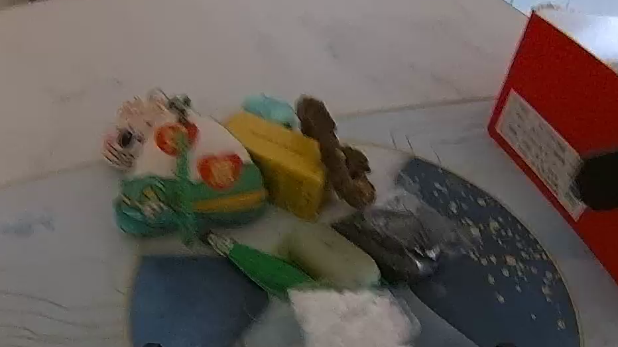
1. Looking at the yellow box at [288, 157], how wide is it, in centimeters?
4 cm
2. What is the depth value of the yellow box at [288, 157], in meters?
0.27 m
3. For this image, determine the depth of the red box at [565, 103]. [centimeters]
30 cm
